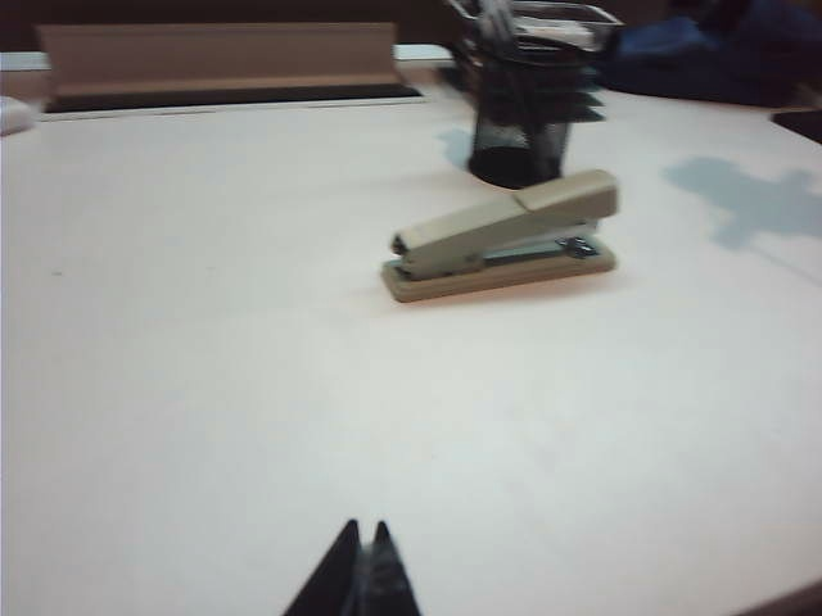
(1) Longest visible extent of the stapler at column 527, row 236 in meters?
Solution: Looks like 0.132m.
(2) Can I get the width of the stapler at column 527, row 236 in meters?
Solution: It's about 0.053m across.
